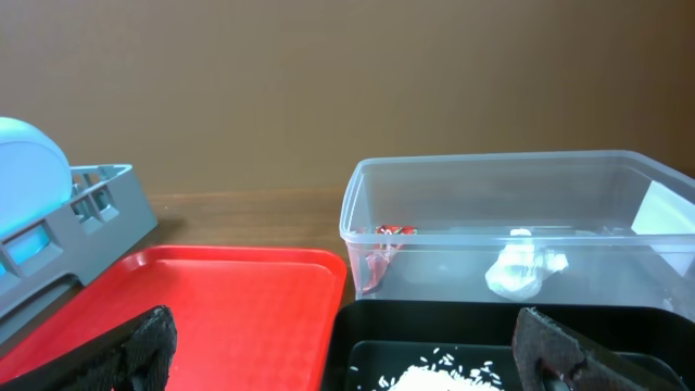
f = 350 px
Right now, the black tray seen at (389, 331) is 23.8 cm from the gripper tips.
